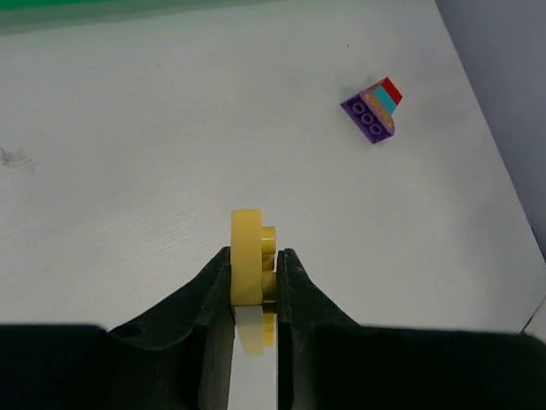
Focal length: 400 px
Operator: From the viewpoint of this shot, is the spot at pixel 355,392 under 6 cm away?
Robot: Yes
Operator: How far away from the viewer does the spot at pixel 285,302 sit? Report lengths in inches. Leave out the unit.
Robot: 3.6
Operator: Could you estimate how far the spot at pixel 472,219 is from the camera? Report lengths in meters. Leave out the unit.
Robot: 0.552
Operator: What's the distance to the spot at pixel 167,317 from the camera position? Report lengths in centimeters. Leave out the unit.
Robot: 8.2
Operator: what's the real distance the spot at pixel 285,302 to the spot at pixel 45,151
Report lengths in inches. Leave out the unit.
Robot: 10.3
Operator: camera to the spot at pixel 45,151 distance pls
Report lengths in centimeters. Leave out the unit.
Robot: 28.4
